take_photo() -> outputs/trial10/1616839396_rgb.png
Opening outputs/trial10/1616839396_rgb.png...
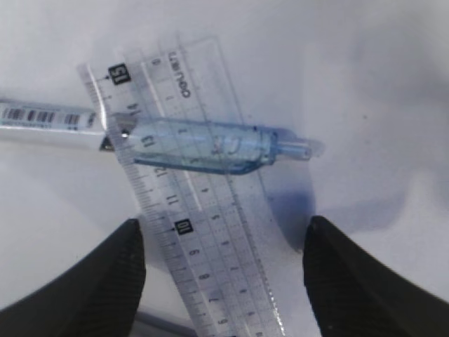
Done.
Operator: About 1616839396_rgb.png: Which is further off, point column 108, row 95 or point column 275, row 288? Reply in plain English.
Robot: Checking point column 108, row 95 against point column 275, row 288, the farther from the camera turns out to be point column 275, row 288.
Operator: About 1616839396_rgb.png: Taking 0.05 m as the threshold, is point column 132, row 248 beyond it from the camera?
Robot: yes
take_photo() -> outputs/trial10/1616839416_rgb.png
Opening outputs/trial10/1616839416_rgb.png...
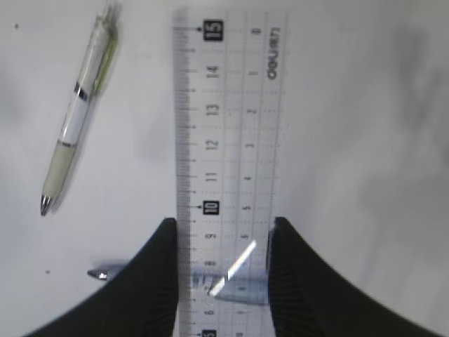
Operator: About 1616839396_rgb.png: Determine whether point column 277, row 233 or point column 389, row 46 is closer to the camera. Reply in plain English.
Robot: Between point column 277, row 233 and point column 389, row 46, the one more in the foreground is point column 389, row 46.
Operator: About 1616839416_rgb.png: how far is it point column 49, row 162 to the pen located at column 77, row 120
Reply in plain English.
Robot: The real-world distance between point column 49, row 162 and the pen located at column 77, row 120 is approximately 0.042 m.
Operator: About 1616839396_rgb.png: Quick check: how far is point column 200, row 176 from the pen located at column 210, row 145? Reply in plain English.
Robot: Going straight from point column 200, row 176 to the pen located at column 210, row 145 covers 0.012 m.
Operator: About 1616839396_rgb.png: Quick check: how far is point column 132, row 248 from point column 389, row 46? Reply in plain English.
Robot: From point column 132, row 248 to point column 389, row 46 it is 0.096 m.
